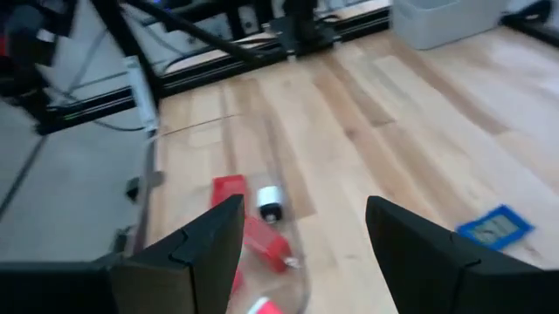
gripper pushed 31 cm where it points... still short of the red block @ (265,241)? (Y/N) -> N
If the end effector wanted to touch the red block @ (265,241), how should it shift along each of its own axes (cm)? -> left 2.6, down 12.8, forward 15.1
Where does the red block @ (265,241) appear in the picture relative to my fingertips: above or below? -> below
